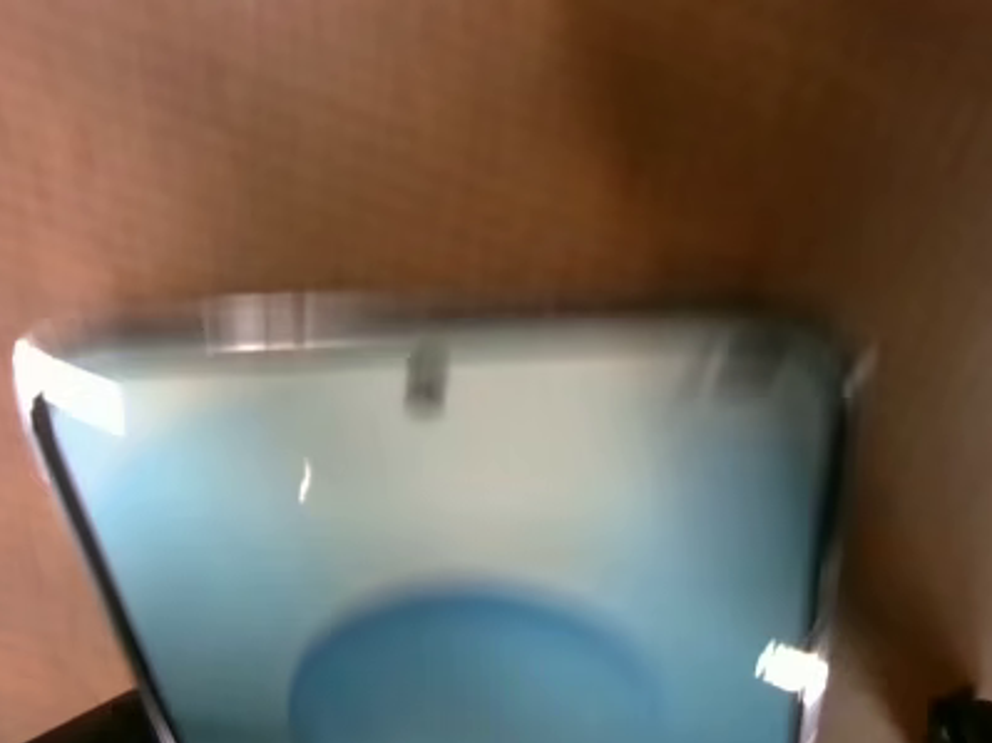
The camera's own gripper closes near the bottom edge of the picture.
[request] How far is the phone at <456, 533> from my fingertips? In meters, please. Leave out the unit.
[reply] 0.035
